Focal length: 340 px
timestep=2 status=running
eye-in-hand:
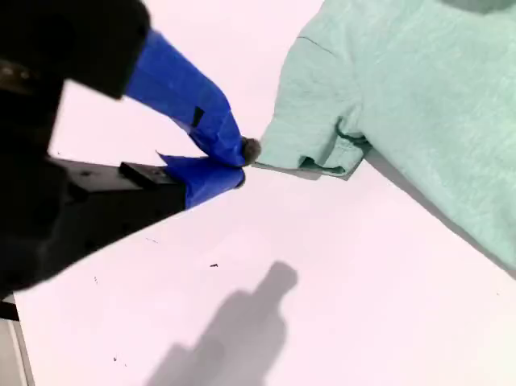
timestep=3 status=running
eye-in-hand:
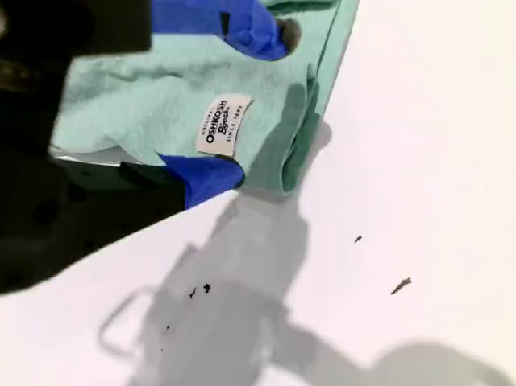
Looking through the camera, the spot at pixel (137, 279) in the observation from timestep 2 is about 21.5 cm away.
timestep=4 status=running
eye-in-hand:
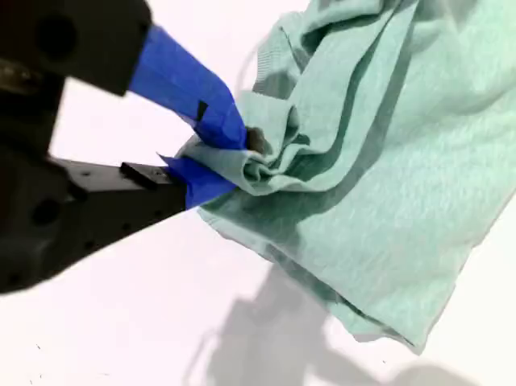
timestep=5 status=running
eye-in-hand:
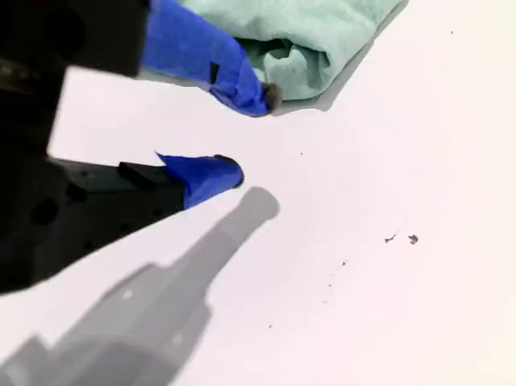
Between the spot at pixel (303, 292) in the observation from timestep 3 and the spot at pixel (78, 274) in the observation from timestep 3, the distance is 11.5 cm.
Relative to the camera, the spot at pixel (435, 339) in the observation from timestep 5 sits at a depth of 9.7 cm.
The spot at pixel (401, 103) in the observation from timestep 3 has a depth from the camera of 12.5 cm.
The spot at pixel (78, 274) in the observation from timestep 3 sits 16.9 cm from the camera.
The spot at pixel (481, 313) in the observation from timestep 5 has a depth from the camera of 9.9 cm.
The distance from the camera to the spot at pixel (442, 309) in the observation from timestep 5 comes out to 10.0 cm.
